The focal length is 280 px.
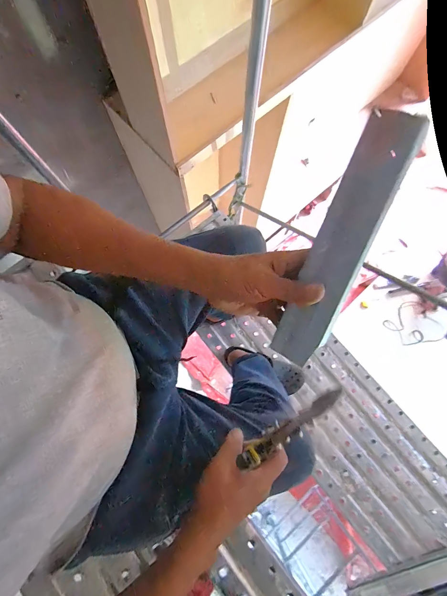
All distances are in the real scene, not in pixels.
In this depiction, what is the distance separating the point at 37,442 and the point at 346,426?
920mm

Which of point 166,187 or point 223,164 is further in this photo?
point 223,164

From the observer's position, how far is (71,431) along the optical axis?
0.854 feet

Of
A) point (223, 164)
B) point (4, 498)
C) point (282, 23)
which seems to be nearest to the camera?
point (4, 498)

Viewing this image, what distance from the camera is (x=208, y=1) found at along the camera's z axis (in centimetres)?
87.3

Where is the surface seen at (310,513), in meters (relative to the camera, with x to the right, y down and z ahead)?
(0.663, 1.640, 2.133)

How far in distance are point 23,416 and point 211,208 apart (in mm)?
1023

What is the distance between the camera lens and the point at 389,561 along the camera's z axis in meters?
0.793

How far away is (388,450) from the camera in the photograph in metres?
0.884

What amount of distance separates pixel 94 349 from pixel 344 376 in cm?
86.8

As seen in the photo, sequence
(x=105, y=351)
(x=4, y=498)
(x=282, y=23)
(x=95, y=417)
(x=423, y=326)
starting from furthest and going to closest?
1. (x=423, y=326)
2. (x=282, y=23)
3. (x=105, y=351)
4. (x=95, y=417)
5. (x=4, y=498)

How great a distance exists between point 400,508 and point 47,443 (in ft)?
3.411

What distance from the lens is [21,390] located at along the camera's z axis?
217 millimetres

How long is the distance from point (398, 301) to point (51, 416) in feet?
8.679

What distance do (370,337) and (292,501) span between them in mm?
1490

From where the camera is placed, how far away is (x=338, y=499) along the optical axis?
0.878 m

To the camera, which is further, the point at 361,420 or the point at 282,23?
the point at 282,23

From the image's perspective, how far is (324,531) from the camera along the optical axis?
196.6cm

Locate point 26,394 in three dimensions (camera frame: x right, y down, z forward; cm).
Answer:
(-15.5, 7.6, 22.1)

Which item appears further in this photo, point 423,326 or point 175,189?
point 423,326

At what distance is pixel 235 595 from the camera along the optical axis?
1.552 ft

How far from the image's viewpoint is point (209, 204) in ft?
3.663

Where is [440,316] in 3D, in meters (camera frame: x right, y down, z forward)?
(1.714, 0.145, 2.220)
